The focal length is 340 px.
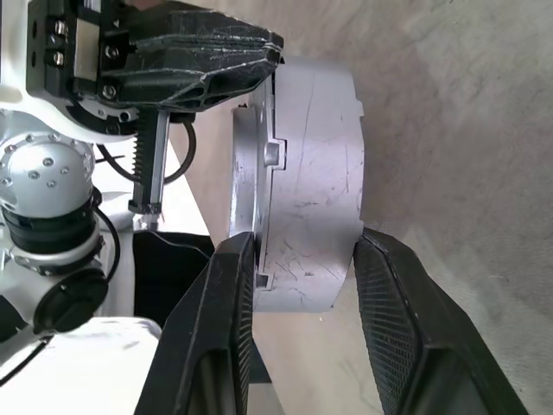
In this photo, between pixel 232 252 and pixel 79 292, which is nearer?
pixel 232 252

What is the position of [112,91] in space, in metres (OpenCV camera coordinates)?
(-0.054, -0.040, 0.115)

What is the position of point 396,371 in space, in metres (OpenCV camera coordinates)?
(0.024, 0.032, 0.066)

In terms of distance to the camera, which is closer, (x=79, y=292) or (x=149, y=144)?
(x=149, y=144)

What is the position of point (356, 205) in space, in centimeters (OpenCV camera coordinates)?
(2.2, -0.1, 8.9)

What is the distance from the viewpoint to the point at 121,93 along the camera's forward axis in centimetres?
11.3

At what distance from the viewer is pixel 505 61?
0.319 ft

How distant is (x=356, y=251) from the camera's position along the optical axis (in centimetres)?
9.3

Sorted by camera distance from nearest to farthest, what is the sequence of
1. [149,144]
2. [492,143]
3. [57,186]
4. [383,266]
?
[383,266], [492,143], [149,144], [57,186]

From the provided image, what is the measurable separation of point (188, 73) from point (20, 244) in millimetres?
217

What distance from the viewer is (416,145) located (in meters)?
0.12

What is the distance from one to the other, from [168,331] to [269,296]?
3.9 cm

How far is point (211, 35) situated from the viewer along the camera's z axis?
0.296ft

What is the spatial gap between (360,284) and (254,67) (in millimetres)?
66

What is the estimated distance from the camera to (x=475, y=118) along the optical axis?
0.10 m

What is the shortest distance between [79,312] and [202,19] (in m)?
0.26

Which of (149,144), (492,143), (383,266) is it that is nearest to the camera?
(383,266)

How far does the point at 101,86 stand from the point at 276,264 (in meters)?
0.09

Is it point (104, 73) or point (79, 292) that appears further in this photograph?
point (79, 292)

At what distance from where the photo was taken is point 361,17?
0.15m

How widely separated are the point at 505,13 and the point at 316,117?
0.07 metres

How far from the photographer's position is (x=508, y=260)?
0.315 feet

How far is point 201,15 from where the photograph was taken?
90 mm
